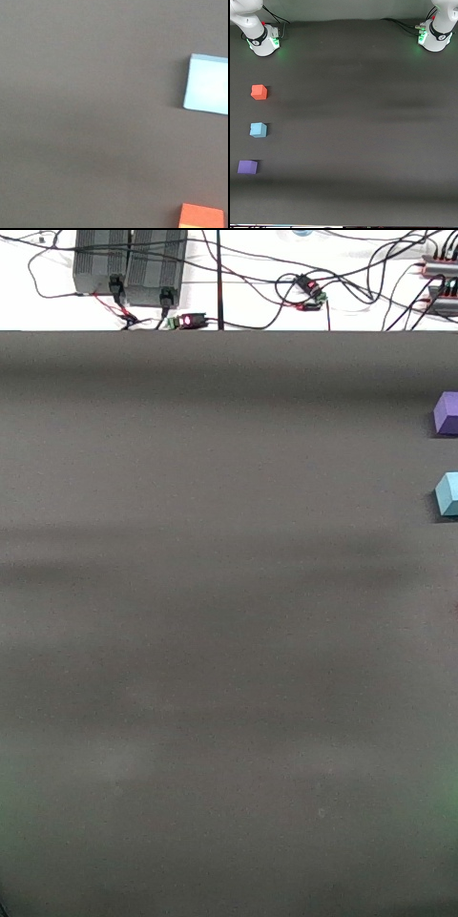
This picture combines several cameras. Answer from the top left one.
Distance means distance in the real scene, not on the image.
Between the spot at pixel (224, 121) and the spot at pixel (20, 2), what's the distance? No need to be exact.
327 mm
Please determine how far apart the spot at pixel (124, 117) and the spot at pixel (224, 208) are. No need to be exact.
201 mm
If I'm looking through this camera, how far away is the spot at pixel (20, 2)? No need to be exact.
562 mm
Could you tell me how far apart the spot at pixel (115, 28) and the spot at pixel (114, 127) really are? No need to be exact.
140 mm
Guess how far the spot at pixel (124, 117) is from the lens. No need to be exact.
565 mm
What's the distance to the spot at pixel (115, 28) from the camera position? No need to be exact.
538 mm
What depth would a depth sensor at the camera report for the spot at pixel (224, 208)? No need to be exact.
562 mm
